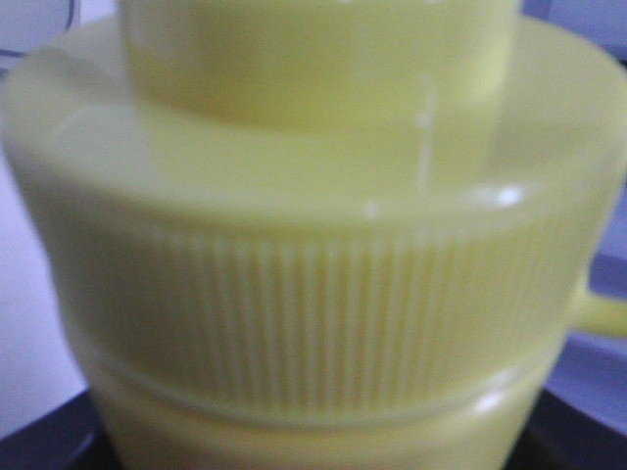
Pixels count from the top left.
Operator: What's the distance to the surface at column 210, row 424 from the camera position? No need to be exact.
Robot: Estimated at 0.08 meters.
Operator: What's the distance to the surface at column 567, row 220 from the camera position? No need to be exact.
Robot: Estimated at 0.16 meters.
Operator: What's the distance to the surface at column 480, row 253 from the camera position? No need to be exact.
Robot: Estimated at 0.09 meters.
